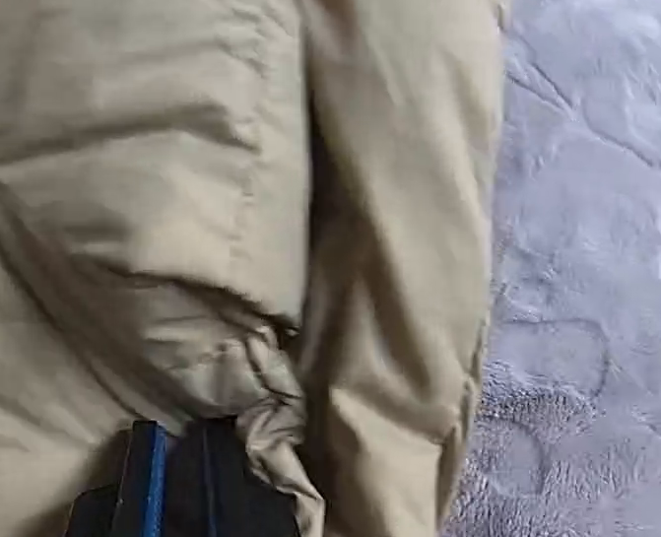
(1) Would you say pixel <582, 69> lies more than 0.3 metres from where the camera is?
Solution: No.
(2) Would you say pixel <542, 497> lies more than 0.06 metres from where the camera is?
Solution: Yes.
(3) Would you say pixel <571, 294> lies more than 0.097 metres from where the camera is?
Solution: Yes.
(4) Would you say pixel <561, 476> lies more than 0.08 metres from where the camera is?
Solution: Yes.
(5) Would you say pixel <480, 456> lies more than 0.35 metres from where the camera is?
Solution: No.
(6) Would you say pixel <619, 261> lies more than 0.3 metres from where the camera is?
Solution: No.
